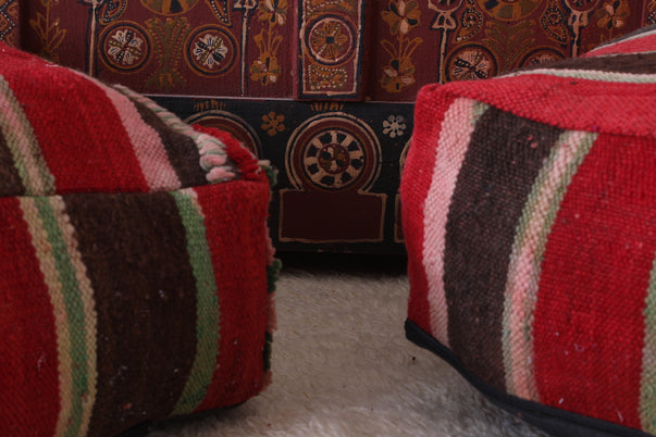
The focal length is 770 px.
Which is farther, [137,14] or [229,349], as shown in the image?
[137,14]

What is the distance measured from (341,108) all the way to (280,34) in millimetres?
141

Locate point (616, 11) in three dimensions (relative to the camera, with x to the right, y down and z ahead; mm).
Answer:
(421, -303, 1134)

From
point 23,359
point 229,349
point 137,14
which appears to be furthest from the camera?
point 137,14

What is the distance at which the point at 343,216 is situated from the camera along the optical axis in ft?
3.82

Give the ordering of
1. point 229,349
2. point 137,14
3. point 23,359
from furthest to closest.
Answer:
1. point 137,14
2. point 229,349
3. point 23,359

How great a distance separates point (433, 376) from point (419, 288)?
5.5 inches

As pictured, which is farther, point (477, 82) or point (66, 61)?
point (66, 61)

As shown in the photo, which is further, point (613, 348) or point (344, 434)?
point (344, 434)

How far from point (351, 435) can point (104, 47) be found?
731mm

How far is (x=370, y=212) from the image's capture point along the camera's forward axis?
3.81 ft

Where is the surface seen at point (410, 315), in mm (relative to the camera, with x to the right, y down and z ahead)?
(78, 91, 725)

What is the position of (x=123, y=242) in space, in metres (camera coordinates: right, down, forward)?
(-0.14, 0.02, 0.55)

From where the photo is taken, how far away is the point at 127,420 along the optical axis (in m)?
0.58

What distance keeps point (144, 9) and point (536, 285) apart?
0.78m

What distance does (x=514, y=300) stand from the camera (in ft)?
1.90

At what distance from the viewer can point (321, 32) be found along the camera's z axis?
44.2 inches

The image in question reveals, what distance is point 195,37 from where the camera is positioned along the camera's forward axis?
1.13 meters

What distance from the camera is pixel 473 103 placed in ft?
2.05

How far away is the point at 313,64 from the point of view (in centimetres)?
113

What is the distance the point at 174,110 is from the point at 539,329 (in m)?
0.72

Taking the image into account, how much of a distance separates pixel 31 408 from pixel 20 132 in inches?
7.4

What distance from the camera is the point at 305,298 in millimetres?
1056
